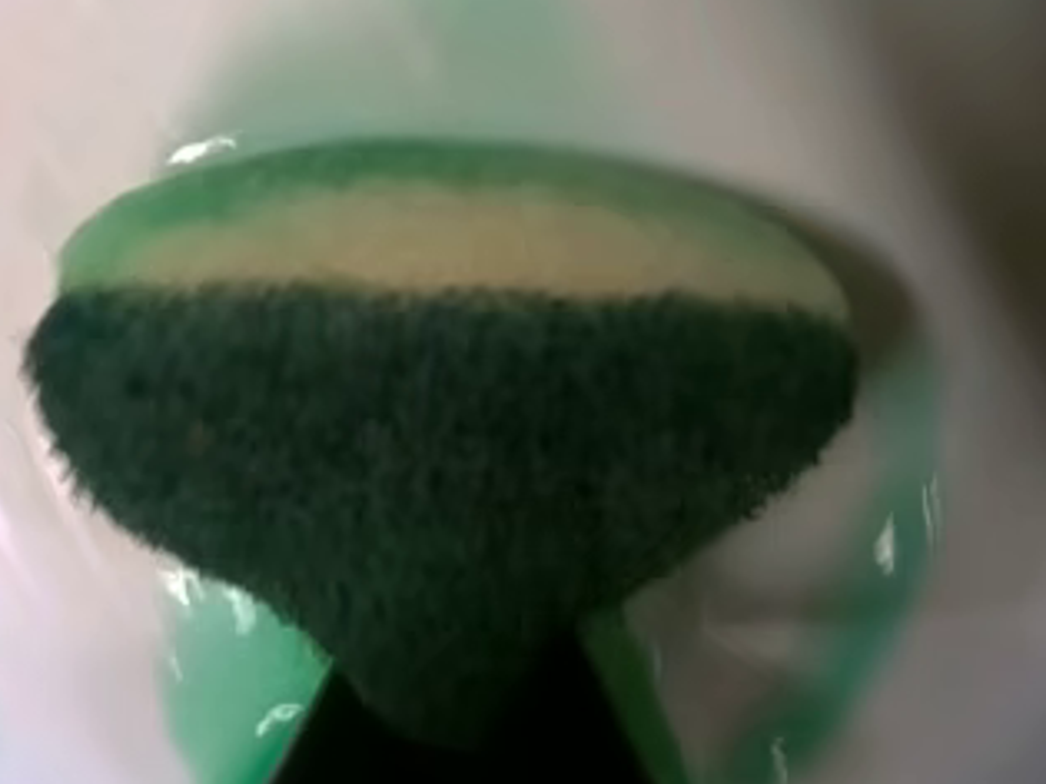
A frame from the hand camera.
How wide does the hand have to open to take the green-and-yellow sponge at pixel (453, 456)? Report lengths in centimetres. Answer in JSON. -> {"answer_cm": 5}
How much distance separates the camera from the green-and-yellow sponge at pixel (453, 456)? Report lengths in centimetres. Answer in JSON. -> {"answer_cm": 7}
